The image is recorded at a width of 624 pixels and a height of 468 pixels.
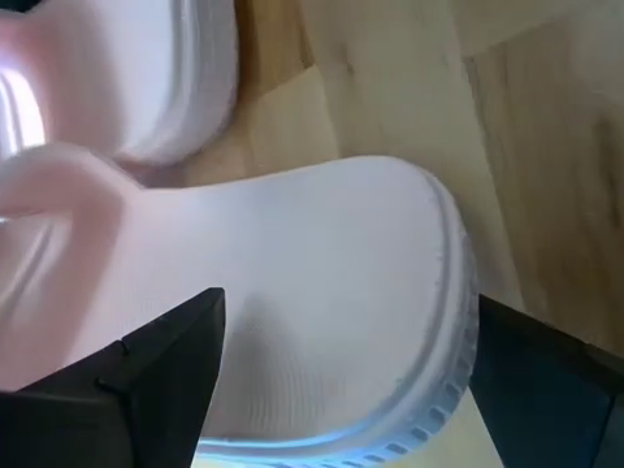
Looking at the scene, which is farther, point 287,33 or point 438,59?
point 287,33

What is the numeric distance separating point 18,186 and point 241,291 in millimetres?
89

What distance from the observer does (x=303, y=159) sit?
5.67 inches

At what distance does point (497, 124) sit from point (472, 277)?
41 millimetres

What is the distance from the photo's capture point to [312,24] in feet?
0.437

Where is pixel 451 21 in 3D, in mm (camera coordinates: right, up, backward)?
(36, 54, -107)

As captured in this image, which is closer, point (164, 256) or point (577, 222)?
point (577, 222)

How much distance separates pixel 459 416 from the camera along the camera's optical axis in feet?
0.403

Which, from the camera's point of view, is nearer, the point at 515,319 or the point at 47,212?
the point at 515,319

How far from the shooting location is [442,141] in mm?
114

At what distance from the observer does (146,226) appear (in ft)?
0.503

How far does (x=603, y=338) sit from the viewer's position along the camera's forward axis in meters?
0.097

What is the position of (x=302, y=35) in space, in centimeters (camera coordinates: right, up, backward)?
(-0.3, 6.4, -13.6)

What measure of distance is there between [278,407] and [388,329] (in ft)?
0.103

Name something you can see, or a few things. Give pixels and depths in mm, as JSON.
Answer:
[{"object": "pale pink slide", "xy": [278, 286], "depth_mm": 112}]

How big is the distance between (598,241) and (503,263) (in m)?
0.021

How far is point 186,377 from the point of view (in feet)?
0.257

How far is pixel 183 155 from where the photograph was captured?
0.175 meters
